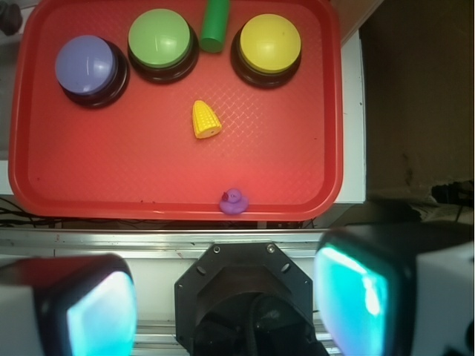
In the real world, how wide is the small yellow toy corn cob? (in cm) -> 2.7cm or so.
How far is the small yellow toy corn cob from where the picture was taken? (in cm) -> The small yellow toy corn cob sits about 26.6cm away.
